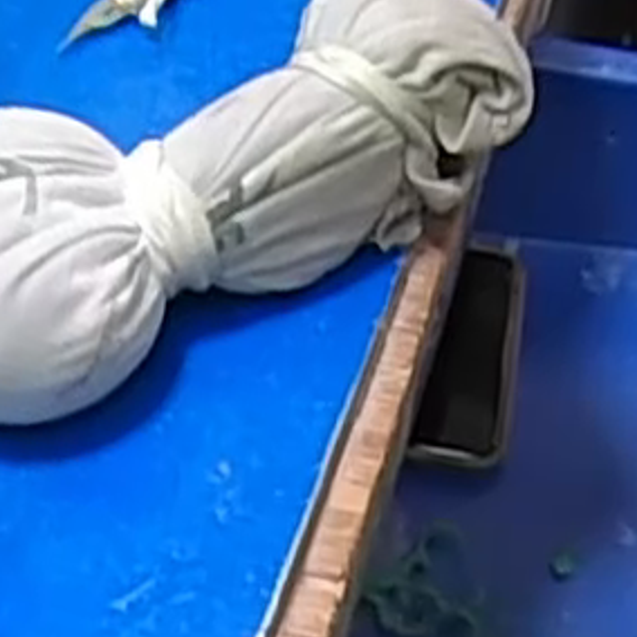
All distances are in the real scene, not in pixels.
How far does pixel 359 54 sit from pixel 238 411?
0.072 m

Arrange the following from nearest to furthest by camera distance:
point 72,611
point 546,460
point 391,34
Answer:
point 72,611, point 391,34, point 546,460

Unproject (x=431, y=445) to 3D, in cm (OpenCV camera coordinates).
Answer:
(3.2, 3.6, 43.3)

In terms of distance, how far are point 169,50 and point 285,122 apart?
0.082m

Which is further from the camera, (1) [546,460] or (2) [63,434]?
(1) [546,460]

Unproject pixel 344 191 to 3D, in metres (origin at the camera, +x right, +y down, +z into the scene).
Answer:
(0.005, -0.024, 0.282)

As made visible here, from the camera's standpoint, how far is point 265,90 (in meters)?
0.281

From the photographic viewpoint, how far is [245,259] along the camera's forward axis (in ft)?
0.924

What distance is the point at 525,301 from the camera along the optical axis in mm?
467

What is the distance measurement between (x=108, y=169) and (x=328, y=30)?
0.054 meters

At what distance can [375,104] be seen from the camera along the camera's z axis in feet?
0.919

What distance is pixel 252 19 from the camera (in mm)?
354

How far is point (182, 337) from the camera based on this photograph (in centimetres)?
28.7

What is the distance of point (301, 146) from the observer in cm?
27.3

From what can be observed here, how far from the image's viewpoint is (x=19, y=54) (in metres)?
0.354

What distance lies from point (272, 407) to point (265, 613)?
0.140 ft

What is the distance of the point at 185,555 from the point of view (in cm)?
26.0

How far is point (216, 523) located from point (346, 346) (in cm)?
4.6

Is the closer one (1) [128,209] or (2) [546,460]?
(1) [128,209]

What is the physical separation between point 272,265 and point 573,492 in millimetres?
179

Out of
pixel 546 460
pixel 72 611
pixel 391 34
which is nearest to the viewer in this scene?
pixel 72 611

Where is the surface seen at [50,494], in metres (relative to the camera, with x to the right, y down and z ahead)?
(-0.049, 0.032, 0.270)

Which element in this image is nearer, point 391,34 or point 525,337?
point 391,34
